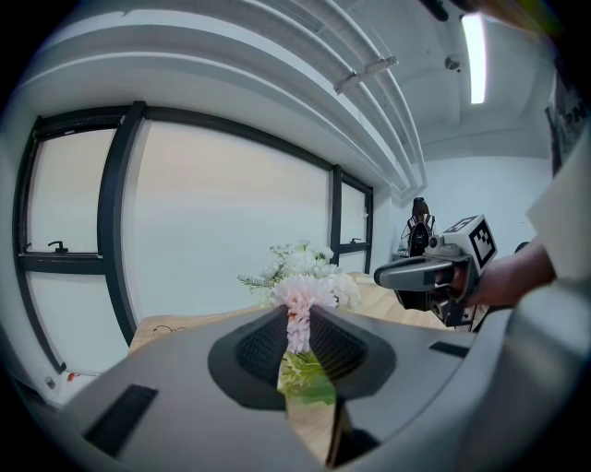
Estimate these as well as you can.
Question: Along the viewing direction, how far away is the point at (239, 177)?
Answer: Approximately 85.6 cm.

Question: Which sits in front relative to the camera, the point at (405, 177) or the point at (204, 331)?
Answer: The point at (204, 331) is closest.

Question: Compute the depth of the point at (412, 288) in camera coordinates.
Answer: 14.3 cm or so.

